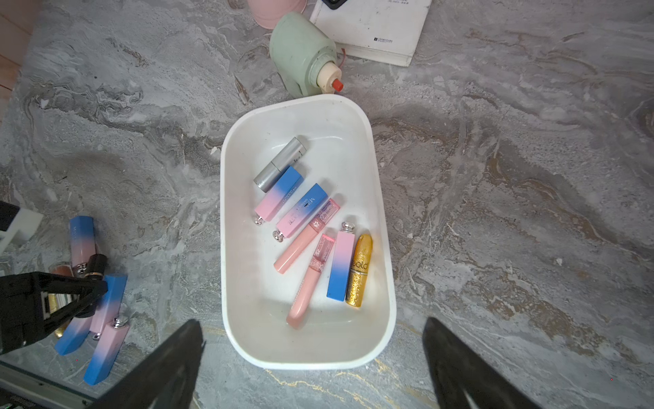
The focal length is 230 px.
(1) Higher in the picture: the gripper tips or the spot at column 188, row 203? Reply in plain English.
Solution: In the picture, the spot at column 188, row 203 appears higher than the gripper tips.
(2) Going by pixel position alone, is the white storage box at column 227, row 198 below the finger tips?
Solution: No.
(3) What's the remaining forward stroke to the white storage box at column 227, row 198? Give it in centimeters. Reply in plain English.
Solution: Along the gripper's pointing direction, the white storage box at column 227, row 198 lies ahead of the fingertips by 16.3 cm.
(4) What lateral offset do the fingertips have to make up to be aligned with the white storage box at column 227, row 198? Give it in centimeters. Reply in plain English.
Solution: The lateral move that lines the hand up with the white storage box at column 227, row 198 is 9.9 cm left.
